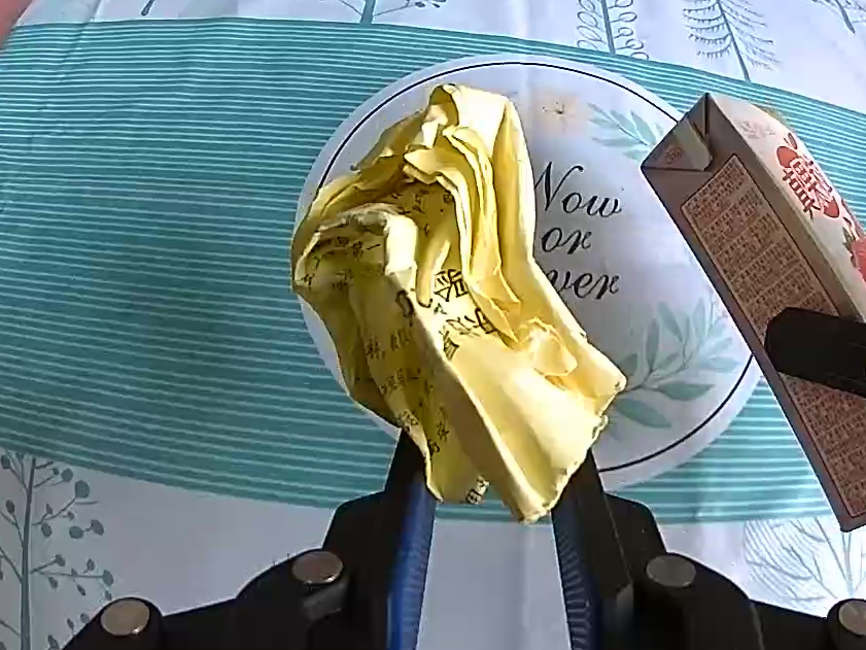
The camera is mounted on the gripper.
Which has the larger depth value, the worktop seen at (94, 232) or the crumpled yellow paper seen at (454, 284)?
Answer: the worktop
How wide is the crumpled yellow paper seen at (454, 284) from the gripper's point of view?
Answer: roughly 3.6cm
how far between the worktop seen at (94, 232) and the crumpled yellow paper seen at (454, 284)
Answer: roughly 21.0cm
